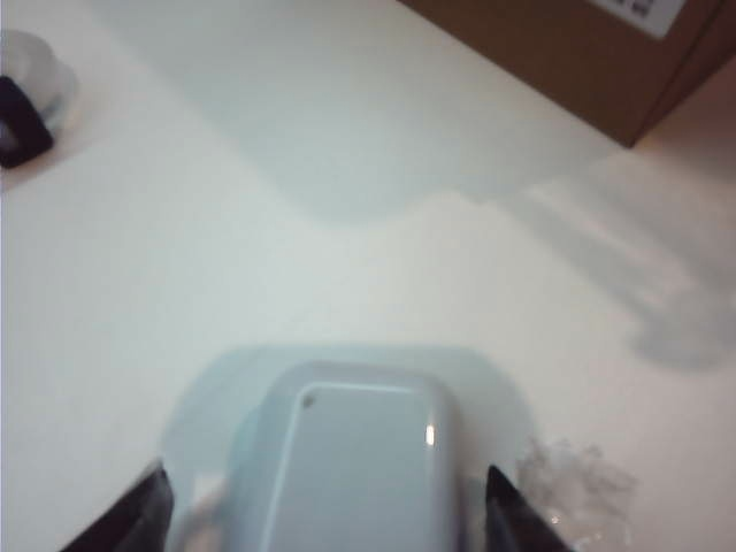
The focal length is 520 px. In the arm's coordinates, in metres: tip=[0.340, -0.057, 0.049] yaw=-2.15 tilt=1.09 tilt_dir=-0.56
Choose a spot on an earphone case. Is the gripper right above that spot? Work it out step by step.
Earphone case: pixel (351, 466)
Going straight down, the gripper lands at: (327, 487)
Error right in the picture ≈ 0.004 m
Error up in the picture ≈ 0.004 m
Picture right, in the arm's axes = (cos(yaw), sin(yaw)) = (cos(-2.15), sin(-2.15)) = (-0.547, -0.837)
Picture up, in the arm's axes = (-sin(yaw), cos(yaw)) = (0.837, -0.547)
Move = error right × picture right + error up × picture up = 0.004 × (-0.547, -0.837) + 0.004 × (0.837, -0.547) = (0.001, -0.006) m
Goal = tip + move = (0.340, -0.057) + (0.001, -0.006) = (0.341, -0.063) m
Distance to move = √(0.001² + (-0.006)²) = 0.006 m
Lined up (within 0.02 m)? 0.006 < 0.02, so yes
